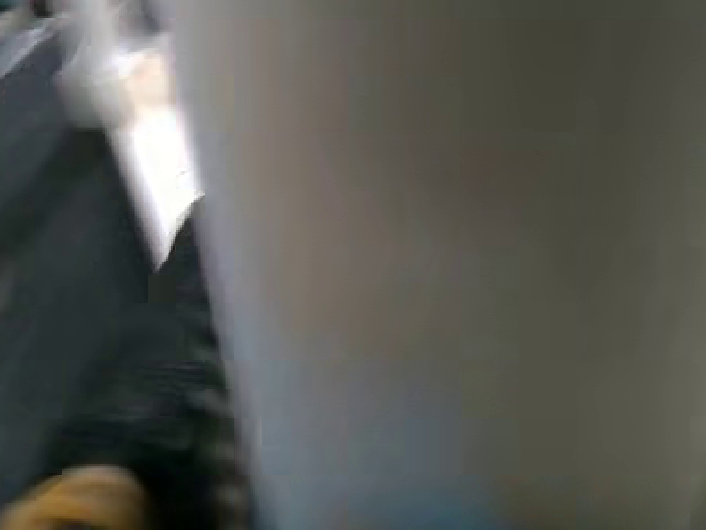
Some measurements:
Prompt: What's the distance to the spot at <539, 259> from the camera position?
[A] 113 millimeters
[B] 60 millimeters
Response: [B]

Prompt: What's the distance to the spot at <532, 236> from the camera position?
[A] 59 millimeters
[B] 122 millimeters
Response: [A]

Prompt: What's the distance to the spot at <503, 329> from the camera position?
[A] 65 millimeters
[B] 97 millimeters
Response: [A]

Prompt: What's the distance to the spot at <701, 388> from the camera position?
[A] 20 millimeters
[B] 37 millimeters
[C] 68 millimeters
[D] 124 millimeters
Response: [C]

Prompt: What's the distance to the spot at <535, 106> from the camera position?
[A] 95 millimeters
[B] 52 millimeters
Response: [B]

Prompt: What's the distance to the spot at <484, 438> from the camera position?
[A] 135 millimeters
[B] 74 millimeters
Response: [B]

